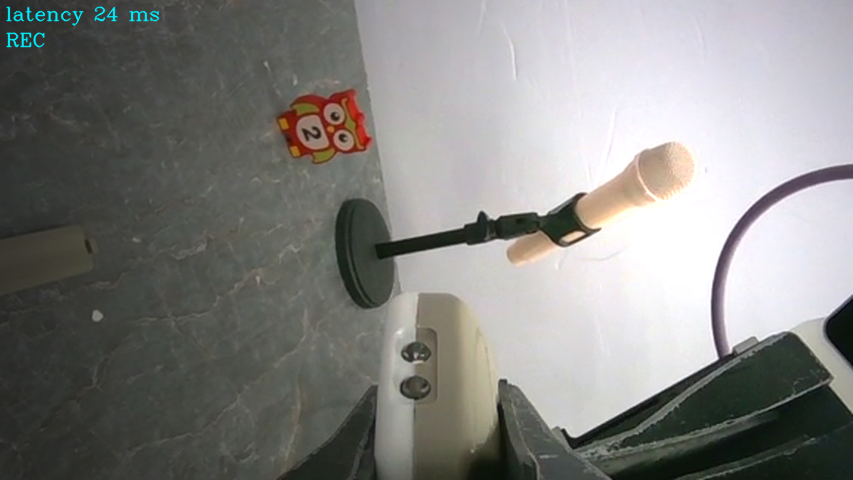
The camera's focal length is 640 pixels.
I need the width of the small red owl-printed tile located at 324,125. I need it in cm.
7.3 centimeters, roughly.
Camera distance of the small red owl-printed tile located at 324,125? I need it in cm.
Around 53.2 centimeters.
